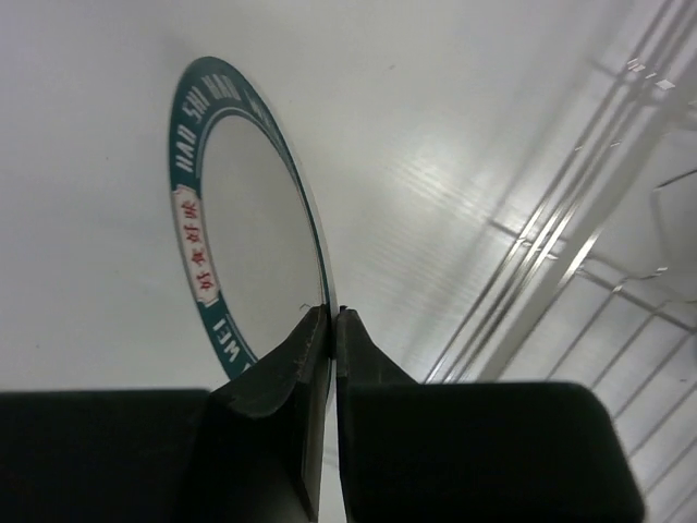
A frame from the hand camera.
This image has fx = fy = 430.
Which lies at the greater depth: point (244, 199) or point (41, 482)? point (244, 199)
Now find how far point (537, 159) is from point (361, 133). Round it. 4 inches
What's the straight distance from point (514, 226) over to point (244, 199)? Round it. 7 inches
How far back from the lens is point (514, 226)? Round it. 11 inches
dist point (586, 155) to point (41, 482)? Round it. 11 inches
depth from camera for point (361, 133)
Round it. 10 inches
